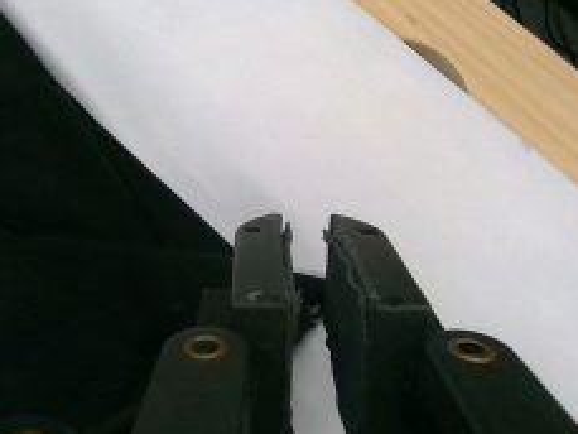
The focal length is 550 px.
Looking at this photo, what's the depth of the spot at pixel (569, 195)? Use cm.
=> around 22.0 cm
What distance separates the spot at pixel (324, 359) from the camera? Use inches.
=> around 6.2 in
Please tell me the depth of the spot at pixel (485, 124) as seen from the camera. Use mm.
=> around 223 mm
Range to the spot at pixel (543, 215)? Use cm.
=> around 21.0 cm
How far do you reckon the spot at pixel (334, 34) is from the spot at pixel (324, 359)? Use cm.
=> around 12.9 cm
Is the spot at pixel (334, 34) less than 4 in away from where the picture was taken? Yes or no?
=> no
